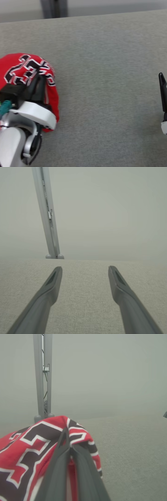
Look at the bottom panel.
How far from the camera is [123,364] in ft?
2.10

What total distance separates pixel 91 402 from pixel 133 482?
21.07 inches

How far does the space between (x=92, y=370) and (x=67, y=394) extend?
0.18 m

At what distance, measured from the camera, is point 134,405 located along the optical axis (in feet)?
2.75

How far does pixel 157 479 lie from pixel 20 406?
59.0 cm

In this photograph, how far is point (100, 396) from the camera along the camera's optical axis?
70.1cm

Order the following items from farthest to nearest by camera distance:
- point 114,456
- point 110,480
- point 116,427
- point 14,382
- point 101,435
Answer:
point 14,382 → point 116,427 → point 101,435 → point 114,456 → point 110,480

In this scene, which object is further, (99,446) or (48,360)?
(48,360)

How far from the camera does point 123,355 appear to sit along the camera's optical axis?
0.61 meters

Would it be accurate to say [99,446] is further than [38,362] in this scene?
No

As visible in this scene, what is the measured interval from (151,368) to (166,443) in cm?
54.7

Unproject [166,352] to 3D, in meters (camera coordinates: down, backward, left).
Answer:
(-0.375, -0.686, -0.475)

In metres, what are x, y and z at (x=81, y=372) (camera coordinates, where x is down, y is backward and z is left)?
(-0.226, -0.583, 0.008)

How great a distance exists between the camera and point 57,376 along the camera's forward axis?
551mm

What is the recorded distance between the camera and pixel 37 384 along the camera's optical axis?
1.737 ft

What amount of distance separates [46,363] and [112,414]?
530 mm

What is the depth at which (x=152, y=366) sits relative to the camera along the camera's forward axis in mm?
712

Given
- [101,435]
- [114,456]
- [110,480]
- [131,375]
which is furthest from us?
[131,375]

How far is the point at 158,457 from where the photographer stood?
28.5 cm

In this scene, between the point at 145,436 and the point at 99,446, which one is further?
the point at 145,436

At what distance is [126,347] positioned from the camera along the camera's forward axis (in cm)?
59.5

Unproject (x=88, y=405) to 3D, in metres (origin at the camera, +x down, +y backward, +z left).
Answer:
(-0.071, -0.708, -0.029)

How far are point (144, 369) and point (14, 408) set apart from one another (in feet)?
2.49
